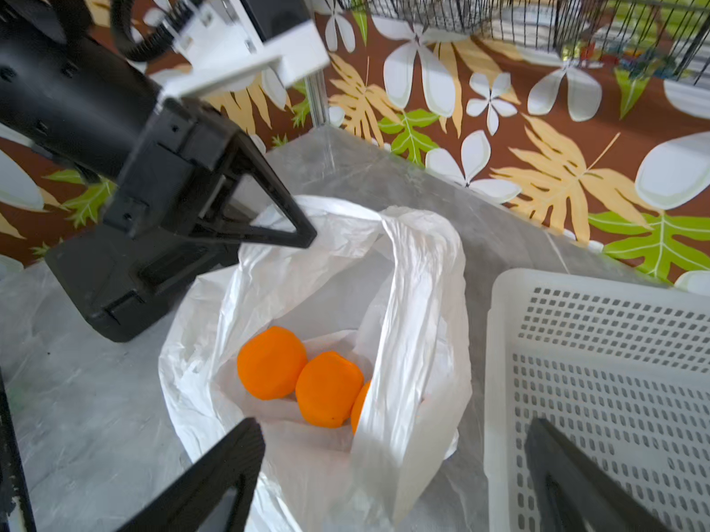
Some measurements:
For the bag located at 405,278 and the white basket located at 679,382, the object farther from the fingertips of the gripper is the white basket.
Sliding the bag located at 405,278 over to the orange located at 271,358 would move it in the image in this vertical direction: down.
Horizontal move in the image needed to bring the orange located at 271,358 to the bag located at 405,278: right.
With the orange located at 271,358 as reference, camera depth of the bag located at 405,278: closer.
